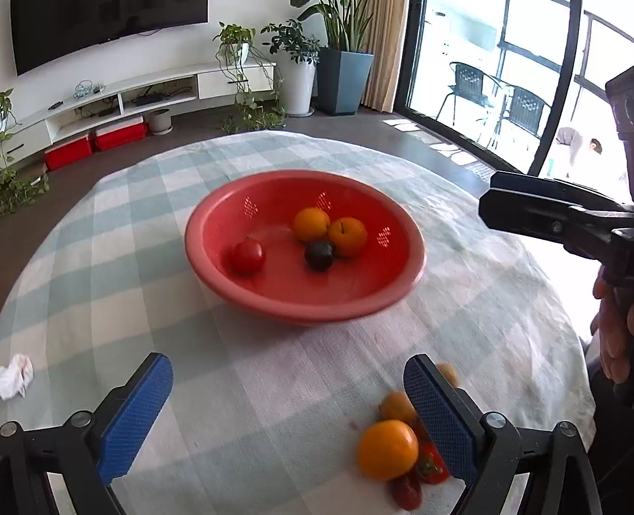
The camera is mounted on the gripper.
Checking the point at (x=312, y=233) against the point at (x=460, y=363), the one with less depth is the point at (x=460, y=363).
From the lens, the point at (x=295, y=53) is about 170.5 cm away.
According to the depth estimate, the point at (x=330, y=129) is 194.6 cm from the camera.
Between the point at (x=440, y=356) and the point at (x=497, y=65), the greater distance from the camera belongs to the point at (x=497, y=65).
